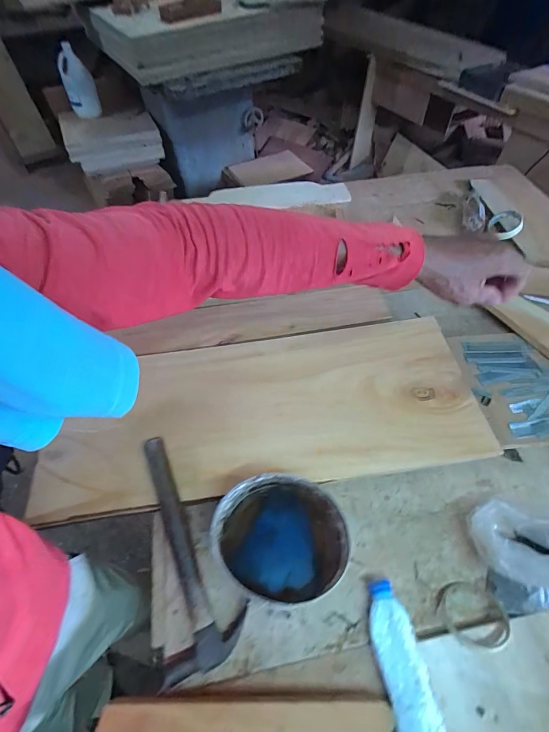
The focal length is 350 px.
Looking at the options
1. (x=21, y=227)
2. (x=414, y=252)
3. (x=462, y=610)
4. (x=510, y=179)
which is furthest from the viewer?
(x=510, y=179)

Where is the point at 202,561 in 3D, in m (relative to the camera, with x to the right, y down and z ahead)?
(-0.115, 0.309, 0.552)

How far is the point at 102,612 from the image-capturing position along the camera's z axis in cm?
57.0

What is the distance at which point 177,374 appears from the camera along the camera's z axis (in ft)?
2.260

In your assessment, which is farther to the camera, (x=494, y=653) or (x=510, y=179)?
(x=510, y=179)

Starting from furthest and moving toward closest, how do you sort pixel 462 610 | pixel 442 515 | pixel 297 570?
pixel 442 515 > pixel 462 610 > pixel 297 570

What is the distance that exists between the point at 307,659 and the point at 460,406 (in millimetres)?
482

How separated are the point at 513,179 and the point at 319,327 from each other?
958mm

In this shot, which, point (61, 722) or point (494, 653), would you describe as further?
point (61, 722)

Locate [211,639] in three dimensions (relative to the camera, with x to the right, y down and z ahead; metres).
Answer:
(-0.086, 0.376, 0.479)

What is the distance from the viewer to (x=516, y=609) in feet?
1.617

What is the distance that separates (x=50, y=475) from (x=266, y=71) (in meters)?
2.136

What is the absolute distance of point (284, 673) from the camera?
477mm

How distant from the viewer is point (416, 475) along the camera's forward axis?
24.32 inches

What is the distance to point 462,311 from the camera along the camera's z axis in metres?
0.831

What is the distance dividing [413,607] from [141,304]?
1.851ft

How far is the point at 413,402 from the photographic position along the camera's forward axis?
66.2cm

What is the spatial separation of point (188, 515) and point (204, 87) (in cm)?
197.8

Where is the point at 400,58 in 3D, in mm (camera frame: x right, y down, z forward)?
(762, -1868, 2114)

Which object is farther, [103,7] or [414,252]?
[103,7]

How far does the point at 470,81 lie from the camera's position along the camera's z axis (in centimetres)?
174.4

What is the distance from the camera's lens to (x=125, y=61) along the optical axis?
71.40 inches

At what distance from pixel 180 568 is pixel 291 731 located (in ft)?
0.753
